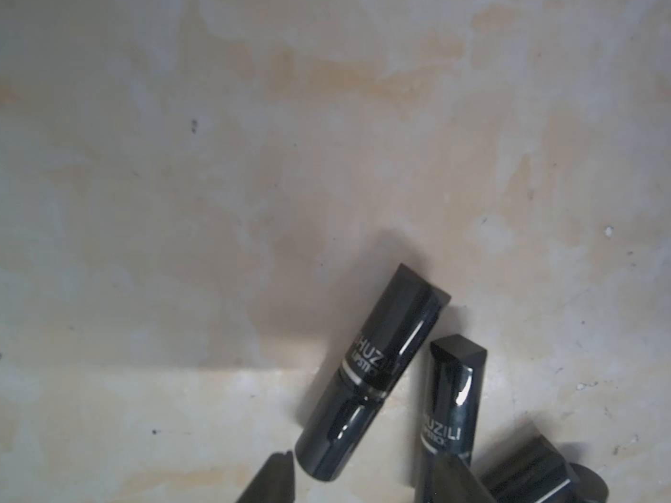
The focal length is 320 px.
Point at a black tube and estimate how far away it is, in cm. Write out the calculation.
Position in the image: (393, 334)
Endpoints: (306, 471), (425, 280)
Size in pixels = sqrt((425 - 306)^2 + (471 - 280)^2) = 225 px
Physical size: about 7.5 cm
Depth = focal length * physical size / size in pixels = 320 * 7.5 / 225 = 10.7 cm
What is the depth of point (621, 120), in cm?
10.7
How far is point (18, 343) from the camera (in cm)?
10.1
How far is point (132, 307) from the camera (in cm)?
10.3
